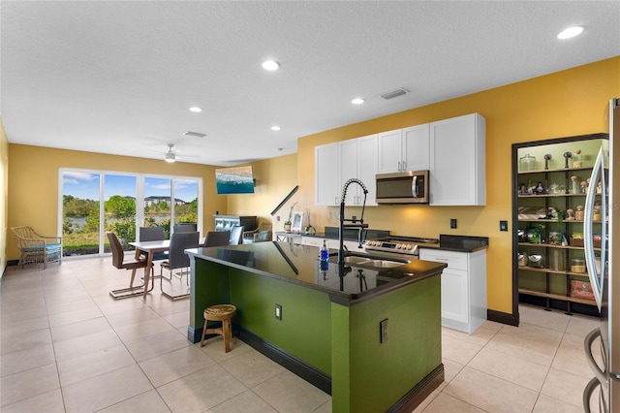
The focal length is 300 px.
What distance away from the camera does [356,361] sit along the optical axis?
159 cm

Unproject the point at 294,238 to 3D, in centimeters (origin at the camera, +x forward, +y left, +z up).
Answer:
(532, 27, -58)

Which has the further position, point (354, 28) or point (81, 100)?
point (81, 100)

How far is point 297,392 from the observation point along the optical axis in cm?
214

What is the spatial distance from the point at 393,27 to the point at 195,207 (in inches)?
332

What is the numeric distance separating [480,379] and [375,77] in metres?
2.87

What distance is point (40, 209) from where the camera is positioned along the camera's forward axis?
22.2ft

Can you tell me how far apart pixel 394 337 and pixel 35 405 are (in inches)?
94.2

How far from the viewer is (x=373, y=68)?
295cm

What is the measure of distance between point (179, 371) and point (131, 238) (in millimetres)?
6872

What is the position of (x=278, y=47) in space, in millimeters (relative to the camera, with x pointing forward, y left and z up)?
(2555, 268, 1355)

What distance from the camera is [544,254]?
14.0ft

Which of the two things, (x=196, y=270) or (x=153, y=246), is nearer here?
(x=196, y=270)

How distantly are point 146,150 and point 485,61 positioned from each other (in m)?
7.00

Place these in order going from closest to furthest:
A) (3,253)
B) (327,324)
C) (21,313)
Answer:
(327,324)
(21,313)
(3,253)

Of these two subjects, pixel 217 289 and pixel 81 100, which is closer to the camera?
pixel 217 289

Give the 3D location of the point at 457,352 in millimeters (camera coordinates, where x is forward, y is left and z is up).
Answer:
(2713, -1334, -1316)

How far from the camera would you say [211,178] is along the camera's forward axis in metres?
9.65

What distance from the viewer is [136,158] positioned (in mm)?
8070

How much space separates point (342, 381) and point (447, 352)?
162 cm

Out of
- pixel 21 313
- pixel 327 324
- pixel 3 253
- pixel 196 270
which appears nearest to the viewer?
pixel 327 324

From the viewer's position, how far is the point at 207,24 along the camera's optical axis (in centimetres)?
224

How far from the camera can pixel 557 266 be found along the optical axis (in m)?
4.06
